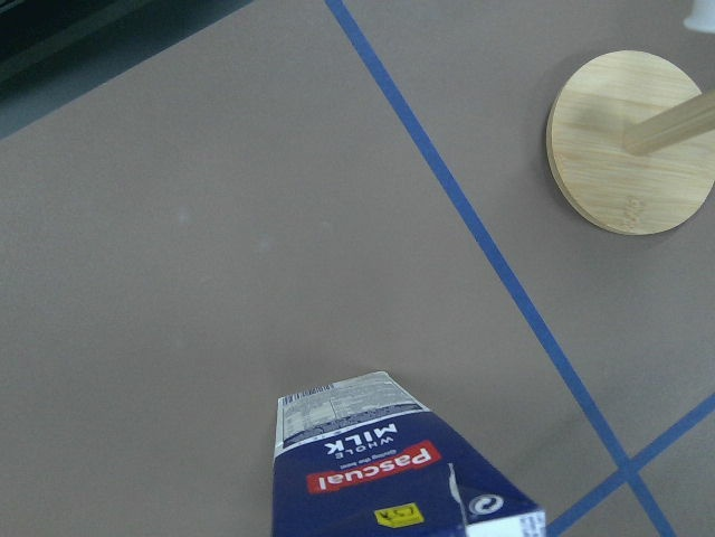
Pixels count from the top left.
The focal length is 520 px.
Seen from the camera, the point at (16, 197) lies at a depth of 11.9 inches.
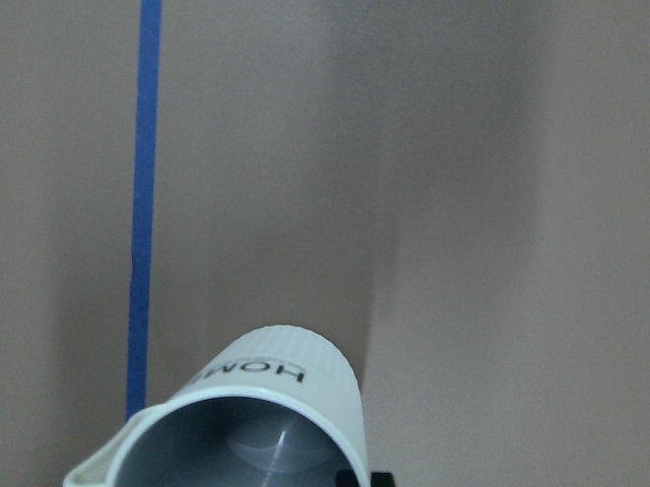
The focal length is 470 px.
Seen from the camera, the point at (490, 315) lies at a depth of 9.1 inches.
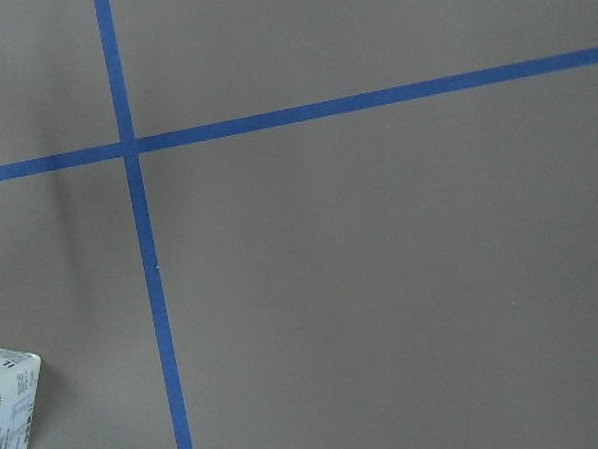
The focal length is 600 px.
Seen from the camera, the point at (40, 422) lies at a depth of 15.3 inches.
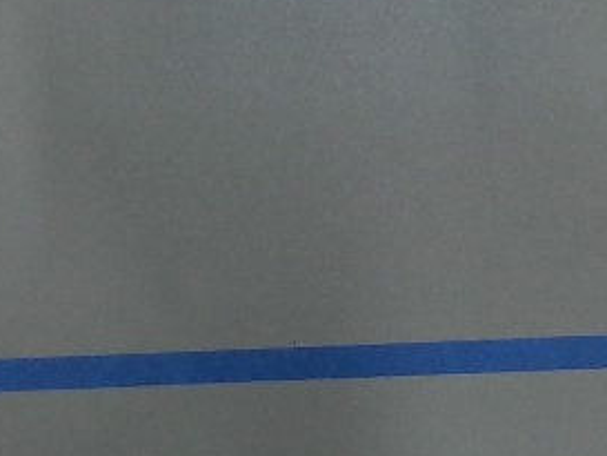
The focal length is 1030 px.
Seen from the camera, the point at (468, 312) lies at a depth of 12.3 inches.
